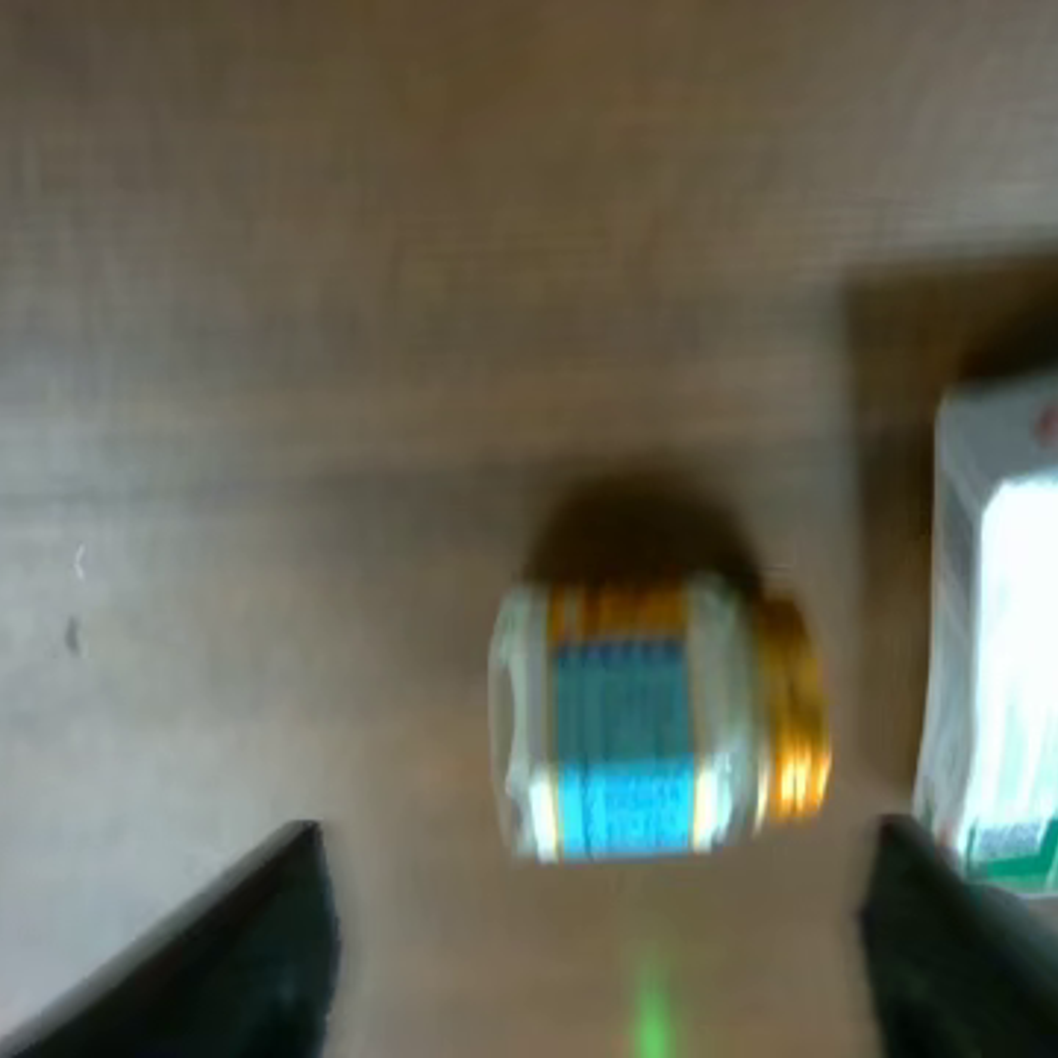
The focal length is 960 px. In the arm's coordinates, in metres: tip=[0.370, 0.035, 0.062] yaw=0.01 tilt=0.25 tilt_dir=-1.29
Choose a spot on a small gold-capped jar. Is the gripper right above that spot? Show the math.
Small gold-capped jar: pixel (653, 677)
Where the gripper would land: (575, 446)
Offset right in the image ≈ 0.011 m
Offset up in the image ≈ -0.023 m
Image right, in the arm's axes = (cos(yaw), sin(yaw)) = (cos(0.01), sin(0.01)) = (1.000, 0.010)
Image up, in the arm's axes = (-sin(yaw), cos(yaw)) = (-0.010, 1.000)
Move = offset right × image right + offset up × image up = 0.011 × (1.000, 0.010) + (-0.023) × (-0.010, 1.000) = (0.011, -0.023) m
Target = tip + move = (0.370, 0.035) + (0.011, -0.023) = (0.381, 0.012) m
Length of the move = √(0.011² + (-0.023)²) = 0.025 m
Lined up (within 0.02 m)? 0.025 ≥ 0.02, so no
